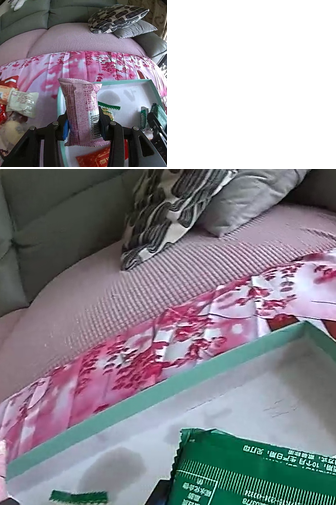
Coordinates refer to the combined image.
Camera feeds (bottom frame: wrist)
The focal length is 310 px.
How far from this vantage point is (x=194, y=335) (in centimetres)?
30.4

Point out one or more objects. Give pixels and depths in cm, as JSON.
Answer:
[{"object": "green packet", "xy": [267, 502], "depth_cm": 8.5}]

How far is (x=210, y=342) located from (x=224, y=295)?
0.288 ft

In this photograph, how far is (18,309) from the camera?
37.06 inches

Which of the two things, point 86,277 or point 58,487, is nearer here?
point 58,487

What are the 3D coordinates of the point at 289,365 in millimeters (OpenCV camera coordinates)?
(88, 20, 215)

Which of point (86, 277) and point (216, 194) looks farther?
point (86, 277)

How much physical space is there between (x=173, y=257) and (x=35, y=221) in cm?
67.4

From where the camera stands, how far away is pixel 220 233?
490mm

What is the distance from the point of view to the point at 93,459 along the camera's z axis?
22.3cm

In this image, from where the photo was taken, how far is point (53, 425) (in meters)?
0.29

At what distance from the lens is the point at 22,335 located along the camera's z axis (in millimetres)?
546

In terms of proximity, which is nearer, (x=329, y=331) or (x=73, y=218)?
(x=329, y=331)

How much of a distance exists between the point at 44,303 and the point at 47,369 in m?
0.30

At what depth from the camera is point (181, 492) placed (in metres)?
0.10

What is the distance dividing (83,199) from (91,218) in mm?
84

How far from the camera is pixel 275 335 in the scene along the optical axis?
0.691ft

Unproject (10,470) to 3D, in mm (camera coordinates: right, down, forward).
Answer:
(-138, 97, 219)
